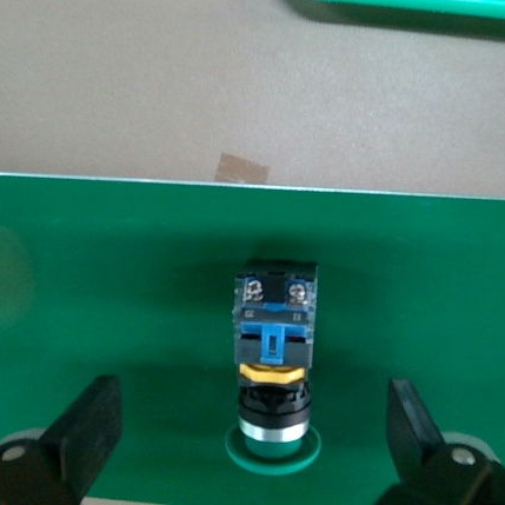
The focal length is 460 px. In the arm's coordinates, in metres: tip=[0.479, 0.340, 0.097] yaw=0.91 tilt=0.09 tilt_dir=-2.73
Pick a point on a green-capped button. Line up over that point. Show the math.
Green-capped button: pixel (273, 364)
Spot straight below the gripper: (257, 390)
Error right in the image ~ 0.006 m
Error up in the image ~ 0.011 m
Image right, in the arm's axes = (cos(yaw), sin(yaw)) = (cos(0.91), sin(0.91)) = (0.614, 0.790)
Image up, in the arm's axes = (-sin(yaw), cos(yaw)) = (-0.790, 0.614)
Move = error right * image right + error up * image up = 0.006 * (0.614, 0.790) + 0.011 * (-0.790, 0.614) = (-0.005, 0.011) m
New position = tip + move = (0.479, 0.340) + (-0.005, 0.011) = (0.474, 0.351) m
Length of the move = sqrt((-0.005)**2 + 0.011**2) = 0.012 m
Lined up before the move (within 0.02 m)? 0.012 < 0.02, so yes
